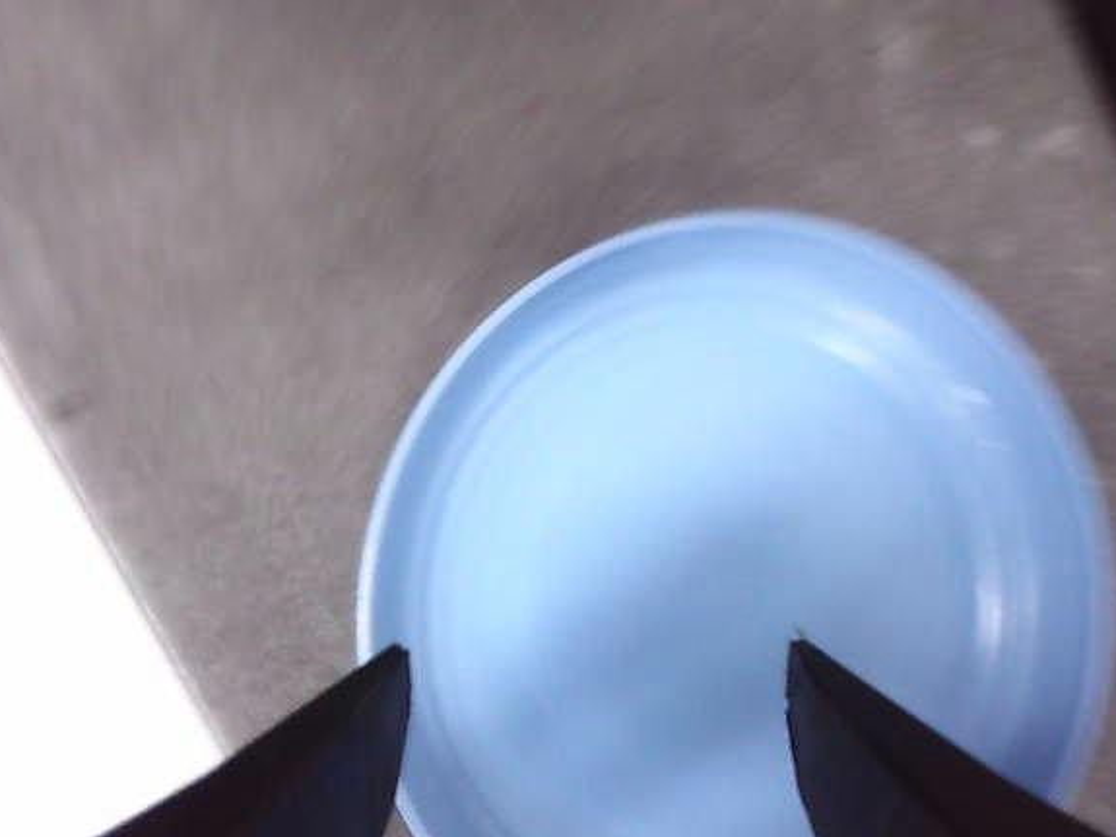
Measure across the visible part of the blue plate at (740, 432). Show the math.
Physical span ≈ 19.8 cm
Opposite edges: (361, 572), (1111, 572)
Apparent span = 1111 - 361 = 750 px
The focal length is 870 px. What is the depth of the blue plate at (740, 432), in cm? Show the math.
Depth = focal length × physical span / apparent span = 870 × 19.8 / 750 = 23.0 cm
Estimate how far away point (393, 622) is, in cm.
20.3
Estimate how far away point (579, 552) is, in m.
0.226
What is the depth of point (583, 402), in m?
0.226
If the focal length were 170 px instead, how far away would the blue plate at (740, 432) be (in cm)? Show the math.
Depth = focal length × physical span / apparent span = 170 × 19.8 / 750 = 4.5 cm
